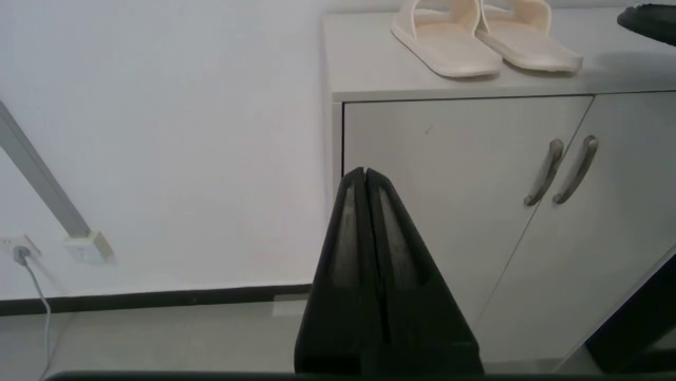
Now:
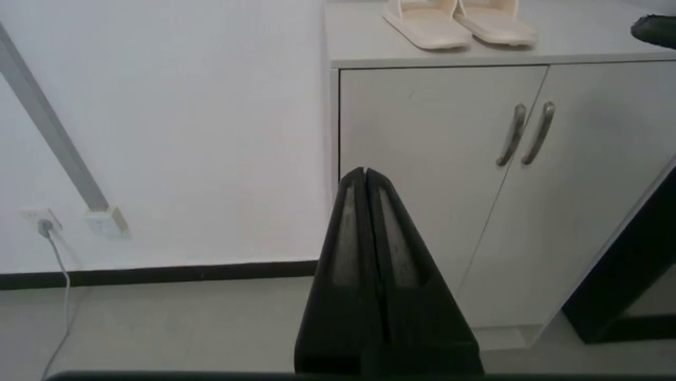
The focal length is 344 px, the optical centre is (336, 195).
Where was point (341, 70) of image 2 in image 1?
[345, 103]
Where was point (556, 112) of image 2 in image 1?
[599, 147]
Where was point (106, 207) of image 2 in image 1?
[87, 234]
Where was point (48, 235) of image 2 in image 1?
[24, 262]
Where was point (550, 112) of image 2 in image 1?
[593, 147]
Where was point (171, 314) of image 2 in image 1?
[161, 344]
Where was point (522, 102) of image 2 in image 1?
[559, 136]
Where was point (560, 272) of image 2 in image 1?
[585, 310]
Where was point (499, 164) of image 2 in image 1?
[527, 204]
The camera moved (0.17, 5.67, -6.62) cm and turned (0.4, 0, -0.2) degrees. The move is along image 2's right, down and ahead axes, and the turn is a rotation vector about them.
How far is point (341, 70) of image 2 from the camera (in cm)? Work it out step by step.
Same point in image 1: (345, 103)
Lens distortion: small
Without the rotation = (345, 103) rotated by (-0.4, 0, 0.2) degrees = (345, 106)
Shift in y = 106 − 70 = 36 px
Pixels from centre = 106 − 195 = -89 px
Depth = (focal length × move down − pixels from centre × move ahead) / shift = (344 × 5.67 − (-89) × (-6.62)) / 36 = (1950.48 − 589.18) / 36 = 1361.3 / 36 = 37.8 cm
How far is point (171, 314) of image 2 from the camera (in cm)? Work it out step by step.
Same point in image 1: (161, 344)
Lens distortion: small
Without the rotation = (161, 344) rotated by (-0.4, 0, 0.2) degrees = (160, 346)
Shift in y = 346 − 314 = 32 px
Pixels from centre = 346 − 195 = 151 px
Depth = (focal length × move down − pixels from centre × move ahead) / shift = (344 × 5.67 − 151 × (-6.62)) / 32 = (1950.48 − (-999.62)) / 32 = 2950.1 / 32 = 92.2 cm
